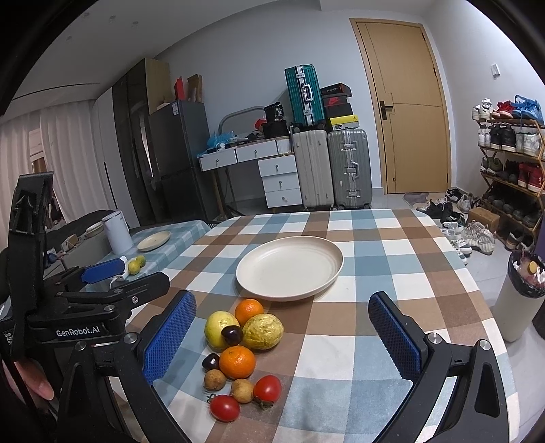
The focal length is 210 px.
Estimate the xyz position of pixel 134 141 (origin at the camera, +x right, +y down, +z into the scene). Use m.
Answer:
(-1.947, -1.250, 2.040)

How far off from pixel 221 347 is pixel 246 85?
256.3 cm

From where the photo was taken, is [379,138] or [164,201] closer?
[379,138]

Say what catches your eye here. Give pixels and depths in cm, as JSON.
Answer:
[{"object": "bare plate", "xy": [290, 269], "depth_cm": 39.9}]

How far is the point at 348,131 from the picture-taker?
156.0cm

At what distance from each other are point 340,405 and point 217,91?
110.74 inches

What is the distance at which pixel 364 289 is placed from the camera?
31.3 centimetres

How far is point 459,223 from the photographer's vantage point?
1117 millimetres

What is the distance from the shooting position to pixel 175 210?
2.289 m

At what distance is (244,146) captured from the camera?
1.824 metres

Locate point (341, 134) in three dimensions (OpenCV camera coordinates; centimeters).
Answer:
(50.9, -86.9, 158.4)

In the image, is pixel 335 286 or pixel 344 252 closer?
pixel 335 286

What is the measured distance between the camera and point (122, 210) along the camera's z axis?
258.8 cm

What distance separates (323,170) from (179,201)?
64.43 inches

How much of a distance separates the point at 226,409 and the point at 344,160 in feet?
5.991

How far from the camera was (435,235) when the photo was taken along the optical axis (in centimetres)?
40.3

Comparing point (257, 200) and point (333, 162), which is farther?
point (257, 200)

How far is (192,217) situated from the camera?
7.411ft
